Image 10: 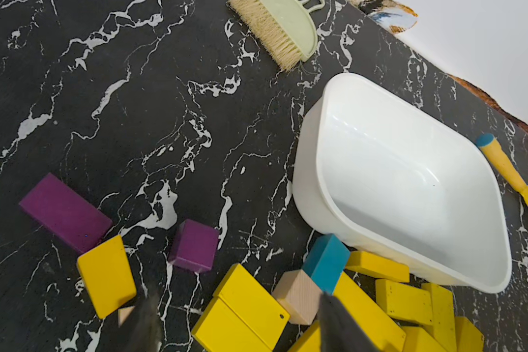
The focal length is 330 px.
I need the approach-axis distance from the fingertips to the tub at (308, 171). About 19.5cm along the axis.
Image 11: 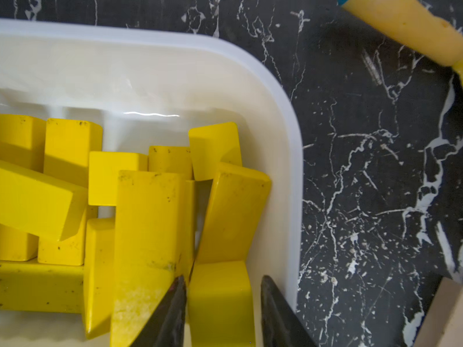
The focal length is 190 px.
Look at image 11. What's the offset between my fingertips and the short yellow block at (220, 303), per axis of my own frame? Head 0.2cm to the left, 0.0cm down and 0.7cm back.
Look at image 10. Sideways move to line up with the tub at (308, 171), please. Just about 6.3cm to the right.
